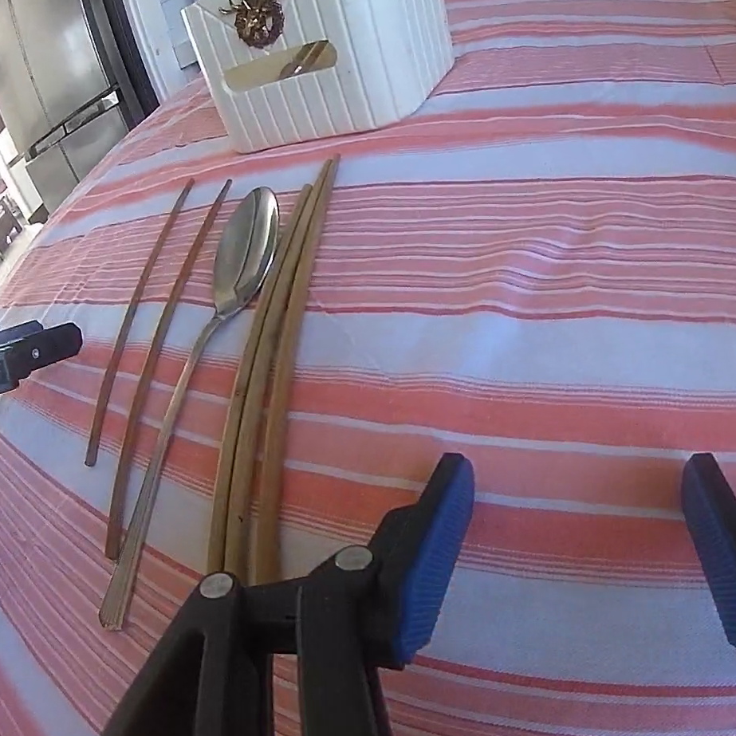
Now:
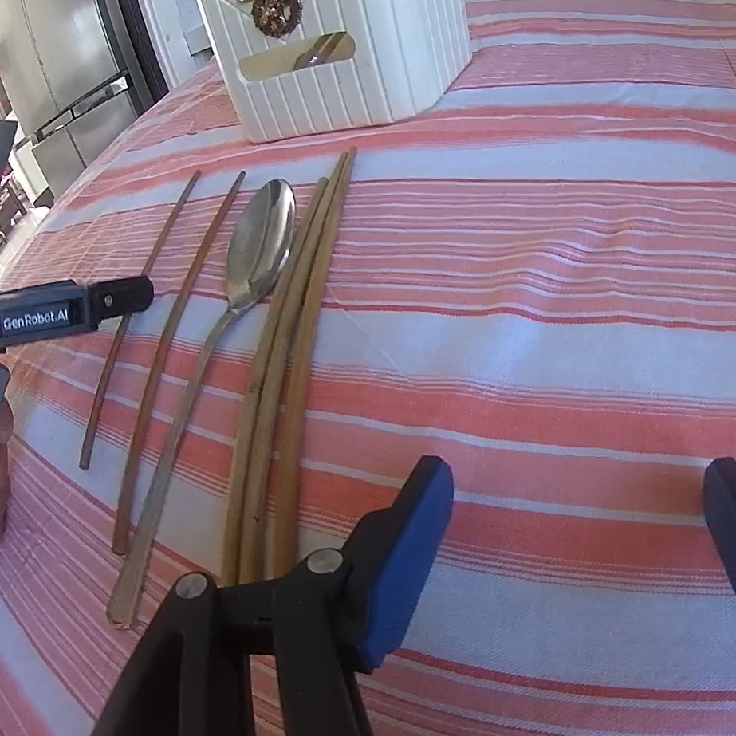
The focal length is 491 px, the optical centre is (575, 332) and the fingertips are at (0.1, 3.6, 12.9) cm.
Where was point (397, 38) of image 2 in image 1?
[378, 45]
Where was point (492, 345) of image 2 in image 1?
[471, 343]
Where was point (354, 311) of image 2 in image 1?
[337, 313]
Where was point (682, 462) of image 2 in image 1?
[663, 456]
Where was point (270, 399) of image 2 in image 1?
[254, 402]
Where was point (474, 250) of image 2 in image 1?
[454, 250]
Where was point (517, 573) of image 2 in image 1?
[499, 569]
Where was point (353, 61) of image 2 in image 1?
[335, 69]
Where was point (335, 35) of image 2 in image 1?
[317, 44]
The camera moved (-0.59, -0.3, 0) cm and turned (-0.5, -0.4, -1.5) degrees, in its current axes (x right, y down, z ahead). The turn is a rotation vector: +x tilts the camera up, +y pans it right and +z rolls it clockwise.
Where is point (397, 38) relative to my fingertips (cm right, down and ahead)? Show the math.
In image 1: (378, 45)
Lens distortion: too large to triangulate
Depth ~ 22.9 cm
Right of the camera ~ -10.1 cm
Down from the camera ~ -16.7 cm
Offset = (right, down, depth) - fingertips = (-10.1, -16.7, 22.9) - (0.1, 3.6, 12.9) = (-10.2, -20.3, 10.0) cm
Between the fingers? no
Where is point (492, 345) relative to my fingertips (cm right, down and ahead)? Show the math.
In image 1: (471, 343)
Lens distortion: small
Without the rotation = (471, 343) rotated by (0.5, 0.4, 1.5) degrees = (474, 336)
Shift in x = 474 - 492 = -18 px
Pixels from centre = 474 - 575 = -101 px
Depth = (focal length * move right - pixels from centre * move ahead) / shift = (491 * (-0.59) - (-101) * 0) / (-18) = (-289.69 - 0) / (-18) = -289.69 / (-18) = 16.1 cm
Right of the camera = (x - centre x) * depth / focal length = (492 - 575) * 16.1 / 491 = -2.7 cm
Down from the camera = (y - centre y) * depth / focal length = (345 - 332) * 16.1 / 491 = 0.4 cm
Offset = (right, down, depth) - fingertips = (-2.7, 0.4, 16.1) - (0.1, 3.6, 12.9) = (-2.8, -3.2, 3.2) cm
Between the fingers? no
